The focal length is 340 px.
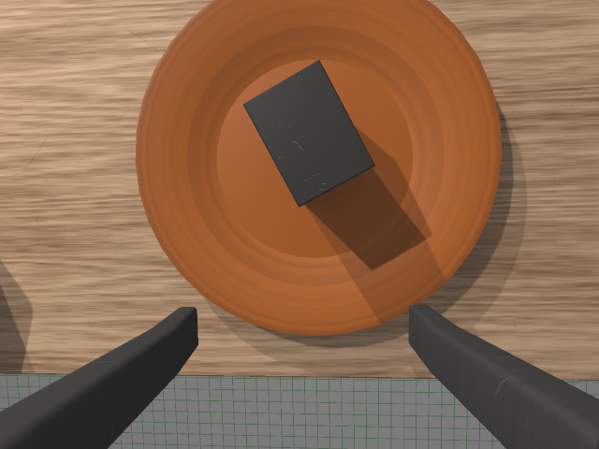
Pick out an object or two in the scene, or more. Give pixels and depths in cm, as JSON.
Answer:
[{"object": "plate", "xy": [353, 226], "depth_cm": 24.4}, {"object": "box", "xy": [309, 134], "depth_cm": 17.8}]

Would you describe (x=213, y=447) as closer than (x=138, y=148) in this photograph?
No

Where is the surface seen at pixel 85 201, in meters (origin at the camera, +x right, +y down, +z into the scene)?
(-0.162, -0.017, 0.259)

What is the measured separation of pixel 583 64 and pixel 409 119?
0.395 ft

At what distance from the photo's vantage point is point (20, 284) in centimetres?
26.8

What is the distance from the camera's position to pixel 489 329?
0.25m

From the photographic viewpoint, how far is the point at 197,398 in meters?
0.93

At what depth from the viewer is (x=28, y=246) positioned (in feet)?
0.87

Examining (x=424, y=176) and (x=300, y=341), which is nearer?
(x=424, y=176)

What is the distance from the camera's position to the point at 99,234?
260 mm

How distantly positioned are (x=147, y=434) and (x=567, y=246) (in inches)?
43.05

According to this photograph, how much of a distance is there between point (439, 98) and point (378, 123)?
0.04 meters

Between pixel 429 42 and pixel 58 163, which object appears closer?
pixel 429 42

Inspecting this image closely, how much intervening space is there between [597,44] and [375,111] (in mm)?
152

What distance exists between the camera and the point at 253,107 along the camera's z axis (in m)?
0.18

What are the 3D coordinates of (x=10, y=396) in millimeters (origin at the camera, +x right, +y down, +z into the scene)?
(-816, 485, 965)

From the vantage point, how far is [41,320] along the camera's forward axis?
0.883ft

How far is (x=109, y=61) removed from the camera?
0.25 meters
